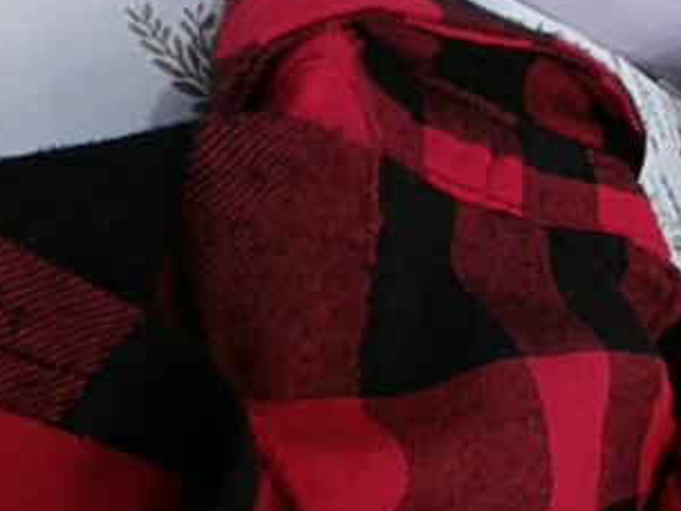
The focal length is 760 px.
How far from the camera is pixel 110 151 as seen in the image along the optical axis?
86mm

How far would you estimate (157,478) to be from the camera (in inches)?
3.32

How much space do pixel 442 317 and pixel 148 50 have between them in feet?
0.214

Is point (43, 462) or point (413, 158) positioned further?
point (413, 158)

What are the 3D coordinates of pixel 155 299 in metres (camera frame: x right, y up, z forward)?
(-0.021, -0.005, 0.087)

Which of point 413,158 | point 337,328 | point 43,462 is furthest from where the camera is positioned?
point 413,158

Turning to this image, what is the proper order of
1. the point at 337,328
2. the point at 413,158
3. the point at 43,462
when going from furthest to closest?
the point at 413,158, the point at 337,328, the point at 43,462

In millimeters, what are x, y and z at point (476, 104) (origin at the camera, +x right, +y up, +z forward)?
(29, 33, 161)

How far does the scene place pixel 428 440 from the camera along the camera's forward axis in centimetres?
11.1

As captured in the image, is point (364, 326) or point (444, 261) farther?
point (444, 261)

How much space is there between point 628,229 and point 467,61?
77 millimetres

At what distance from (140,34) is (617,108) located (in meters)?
0.131

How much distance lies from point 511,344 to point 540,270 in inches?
1.34

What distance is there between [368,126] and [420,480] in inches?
2.13

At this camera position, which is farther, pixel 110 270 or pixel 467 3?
pixel 467 3

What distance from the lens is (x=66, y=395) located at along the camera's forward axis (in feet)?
0.256

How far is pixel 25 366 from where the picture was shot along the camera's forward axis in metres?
0.076

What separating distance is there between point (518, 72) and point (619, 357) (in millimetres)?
69

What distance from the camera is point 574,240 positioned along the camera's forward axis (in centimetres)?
18.1

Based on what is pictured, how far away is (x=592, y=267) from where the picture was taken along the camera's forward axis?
18.4cm

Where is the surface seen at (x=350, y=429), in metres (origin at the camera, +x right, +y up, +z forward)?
(0.001, -0.024, 0.102)

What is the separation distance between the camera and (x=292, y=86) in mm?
101

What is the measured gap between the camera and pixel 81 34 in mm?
109
